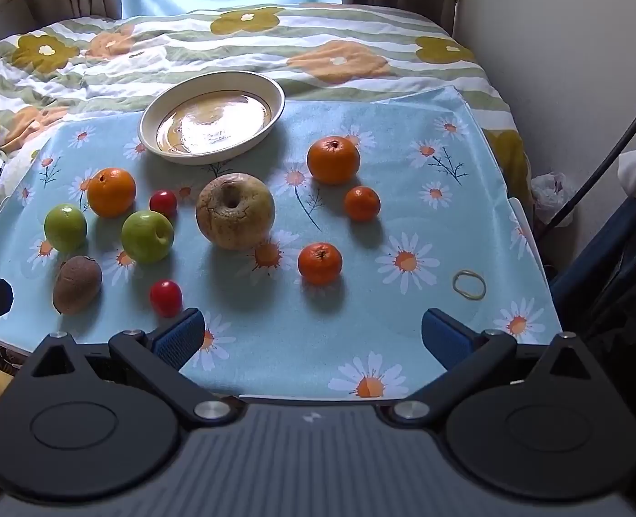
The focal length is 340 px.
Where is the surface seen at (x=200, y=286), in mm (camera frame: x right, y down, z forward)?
(-113, 28, 311)

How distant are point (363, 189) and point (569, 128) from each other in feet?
2.557

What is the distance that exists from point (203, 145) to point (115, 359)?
37.8cm

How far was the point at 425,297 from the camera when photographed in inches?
12.15

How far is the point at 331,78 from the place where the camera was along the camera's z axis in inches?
31.22

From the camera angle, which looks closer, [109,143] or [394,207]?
[394,207]

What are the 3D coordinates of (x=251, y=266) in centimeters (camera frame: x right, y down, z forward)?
(-6.4, 0.8, 32.4)

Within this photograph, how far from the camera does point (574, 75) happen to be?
60.4 centimetres

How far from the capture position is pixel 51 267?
313 mm

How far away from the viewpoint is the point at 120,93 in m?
0.813

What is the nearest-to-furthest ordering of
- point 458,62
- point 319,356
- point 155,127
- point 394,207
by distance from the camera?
point 319,356, point 394,207, point 155,127, point 458,62

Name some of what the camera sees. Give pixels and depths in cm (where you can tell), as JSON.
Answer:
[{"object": "blue daisy cloth", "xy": [397, 206], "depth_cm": 36.3}, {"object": "wrinkled yellow apple", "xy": [234, 211], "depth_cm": 28.8}, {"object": "brown kiwi", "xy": [77, 284], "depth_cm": 27.0}, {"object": "empty cream bowl", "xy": [279, 101], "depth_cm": 41.3}, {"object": "rubber band", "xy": [469, 284]}, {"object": "flowered duvet", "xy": [78, 51], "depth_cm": 94.5}]

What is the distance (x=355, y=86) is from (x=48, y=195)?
736 mm

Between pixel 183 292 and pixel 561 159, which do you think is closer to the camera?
pixel 183 292

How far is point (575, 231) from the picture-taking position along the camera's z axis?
0.715 metres

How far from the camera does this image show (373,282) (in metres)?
0.317

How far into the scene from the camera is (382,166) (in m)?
0.394

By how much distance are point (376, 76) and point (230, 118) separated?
0.566 meters
